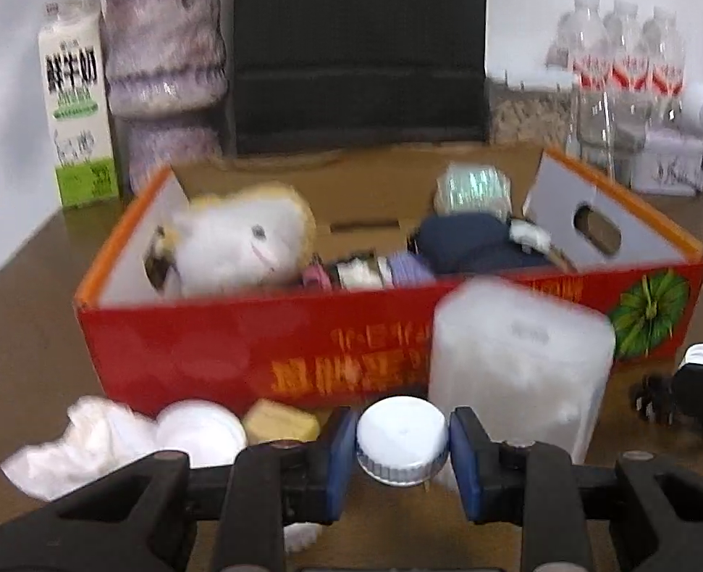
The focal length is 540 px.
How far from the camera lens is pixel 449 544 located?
0.19 meters

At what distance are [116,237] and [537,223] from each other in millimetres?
338

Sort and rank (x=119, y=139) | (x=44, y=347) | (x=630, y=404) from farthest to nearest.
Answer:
(x=119, y=139) > (x=44, y=347) > (x=630, y=404)

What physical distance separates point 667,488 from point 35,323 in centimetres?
39.7

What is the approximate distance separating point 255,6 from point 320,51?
80mm

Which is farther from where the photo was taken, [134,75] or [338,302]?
[134,75]

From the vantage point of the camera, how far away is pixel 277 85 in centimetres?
51.4

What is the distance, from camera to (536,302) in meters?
0.19

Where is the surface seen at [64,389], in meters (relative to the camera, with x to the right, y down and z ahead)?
(-0.172, 0.060, 0.285)

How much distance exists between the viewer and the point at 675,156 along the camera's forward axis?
1.787 ft

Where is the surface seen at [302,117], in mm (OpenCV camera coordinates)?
(-52, -171, 531)

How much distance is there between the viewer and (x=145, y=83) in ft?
1.60

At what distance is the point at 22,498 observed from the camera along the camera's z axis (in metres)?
0.21

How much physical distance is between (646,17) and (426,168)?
0.44m

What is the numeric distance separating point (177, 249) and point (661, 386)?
25.7 centimetres

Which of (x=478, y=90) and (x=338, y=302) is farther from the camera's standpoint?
(x=478, y=90)

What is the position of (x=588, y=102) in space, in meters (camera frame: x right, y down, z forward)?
(0.265, -0.210, 0.548)

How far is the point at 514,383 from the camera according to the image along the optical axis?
0.17 m

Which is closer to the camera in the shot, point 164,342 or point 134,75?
point 164,342

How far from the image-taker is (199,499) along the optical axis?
0.09m

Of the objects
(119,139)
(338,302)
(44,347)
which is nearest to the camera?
(338,302)

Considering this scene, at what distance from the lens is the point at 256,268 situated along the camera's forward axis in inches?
10.29

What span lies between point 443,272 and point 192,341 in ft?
0.58
